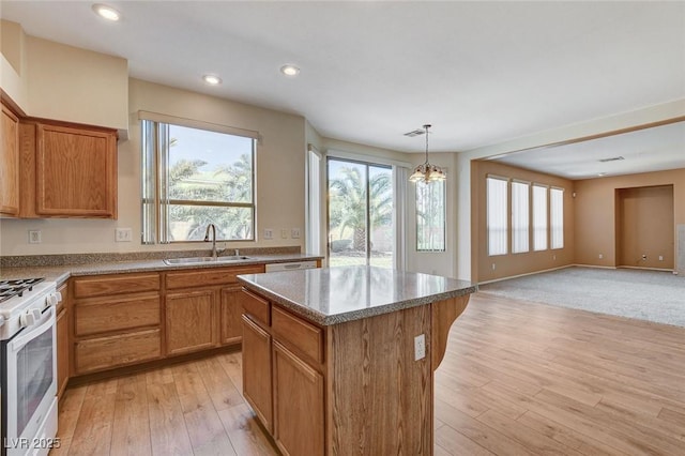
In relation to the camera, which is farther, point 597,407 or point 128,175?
point 128,175

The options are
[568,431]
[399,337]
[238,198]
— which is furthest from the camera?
[238,198]

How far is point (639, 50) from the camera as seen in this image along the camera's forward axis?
2658 millimetres

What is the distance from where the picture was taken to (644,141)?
5.35 meters

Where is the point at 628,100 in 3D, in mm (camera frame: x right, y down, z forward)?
(3324, -1485, 3658)

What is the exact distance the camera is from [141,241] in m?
3.14

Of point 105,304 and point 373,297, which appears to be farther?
point 105,304

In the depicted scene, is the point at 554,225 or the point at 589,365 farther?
the point at 554,225

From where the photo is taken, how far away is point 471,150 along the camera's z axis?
6.11 meters

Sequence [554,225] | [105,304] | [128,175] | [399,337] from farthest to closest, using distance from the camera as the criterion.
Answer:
1. [554,225]
2. [128,175]
3. [105,304]
4. [399,337]

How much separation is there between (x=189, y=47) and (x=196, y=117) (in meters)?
0.93

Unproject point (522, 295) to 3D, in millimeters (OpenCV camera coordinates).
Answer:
(3161, 1191, 5523)

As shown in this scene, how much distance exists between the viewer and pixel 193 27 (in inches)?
93.1

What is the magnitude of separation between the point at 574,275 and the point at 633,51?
663 centimetres

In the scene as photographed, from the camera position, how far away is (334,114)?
4.17 meters

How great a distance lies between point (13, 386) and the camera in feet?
4.50

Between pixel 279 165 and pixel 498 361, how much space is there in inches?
126

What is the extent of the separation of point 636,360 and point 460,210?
3.77m

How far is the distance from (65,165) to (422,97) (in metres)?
3.53

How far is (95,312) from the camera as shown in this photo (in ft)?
8.16

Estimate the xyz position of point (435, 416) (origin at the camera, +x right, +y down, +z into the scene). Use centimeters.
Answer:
(62, 126, 210)

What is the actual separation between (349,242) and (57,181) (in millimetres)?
3894

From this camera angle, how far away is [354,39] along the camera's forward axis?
250cm
